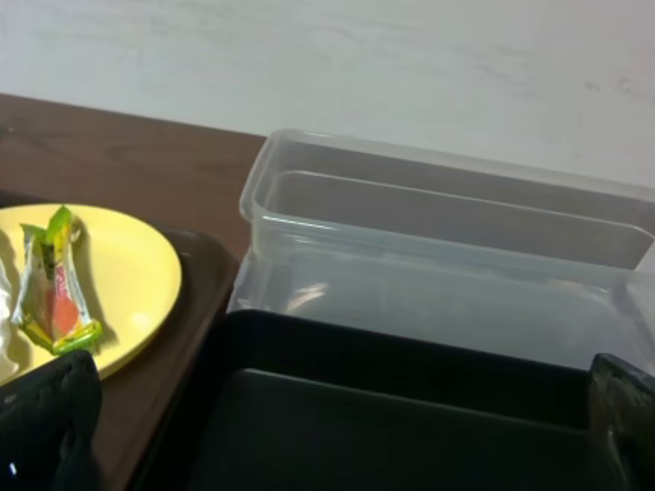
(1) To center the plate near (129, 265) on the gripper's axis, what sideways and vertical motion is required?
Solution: 0.152 meters left, then 0.111 meters down.
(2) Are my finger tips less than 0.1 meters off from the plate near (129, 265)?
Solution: Nope.
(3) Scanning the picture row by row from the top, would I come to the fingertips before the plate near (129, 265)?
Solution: Nope.
